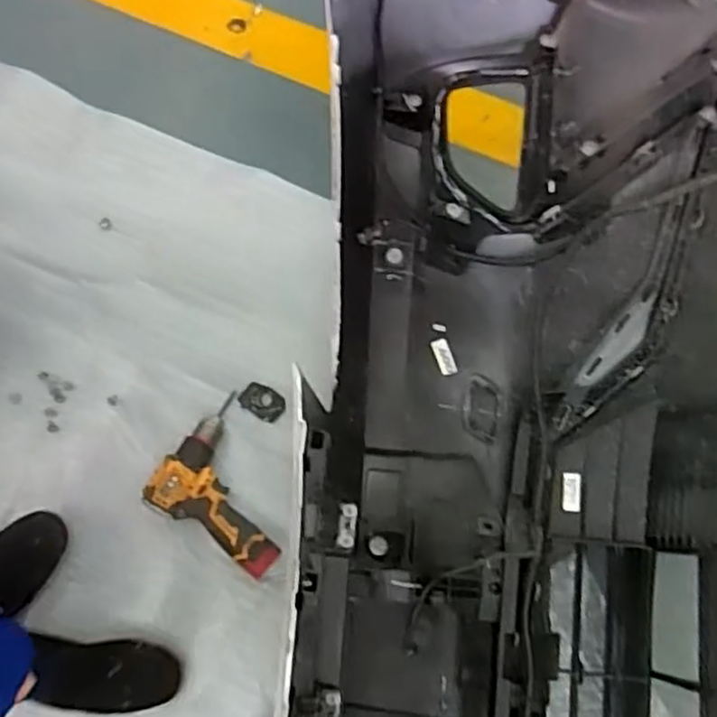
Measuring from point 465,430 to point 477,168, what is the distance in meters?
0.438

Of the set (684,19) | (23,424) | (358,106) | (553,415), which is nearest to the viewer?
(684,19)

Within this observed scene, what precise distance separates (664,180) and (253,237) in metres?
0.589

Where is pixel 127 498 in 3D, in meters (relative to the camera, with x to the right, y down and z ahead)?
(-0.327, 0.198, 1.016)

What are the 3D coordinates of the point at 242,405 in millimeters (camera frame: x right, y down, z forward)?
(-169, 69, 1046)

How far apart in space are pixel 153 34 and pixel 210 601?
35.77 inches

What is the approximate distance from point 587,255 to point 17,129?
0.890 metres

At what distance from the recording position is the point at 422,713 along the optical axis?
36.98 inches

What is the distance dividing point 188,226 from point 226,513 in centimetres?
44.9

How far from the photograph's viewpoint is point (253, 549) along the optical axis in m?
0.964

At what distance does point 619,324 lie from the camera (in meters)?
0.950

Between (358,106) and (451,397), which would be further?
(451,397)

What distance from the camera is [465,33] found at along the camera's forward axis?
0.812m

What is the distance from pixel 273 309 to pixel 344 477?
28.2 cm

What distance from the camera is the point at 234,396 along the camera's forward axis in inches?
41.29

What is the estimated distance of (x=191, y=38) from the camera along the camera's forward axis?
1.174 m

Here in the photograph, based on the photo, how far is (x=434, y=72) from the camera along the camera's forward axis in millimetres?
841

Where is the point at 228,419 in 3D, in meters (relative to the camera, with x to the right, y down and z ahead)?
(-0.189, 0.088, 1.038)

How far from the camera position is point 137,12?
3.894 ft

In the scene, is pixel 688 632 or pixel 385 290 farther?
pixel 688 632

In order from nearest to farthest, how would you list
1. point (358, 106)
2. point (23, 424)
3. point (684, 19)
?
point (684, 19) → point (358, 106) → point (23, 424)

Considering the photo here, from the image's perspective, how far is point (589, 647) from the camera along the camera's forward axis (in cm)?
96.6

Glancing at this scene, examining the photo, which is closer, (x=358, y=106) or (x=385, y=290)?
(x=358, y=106)
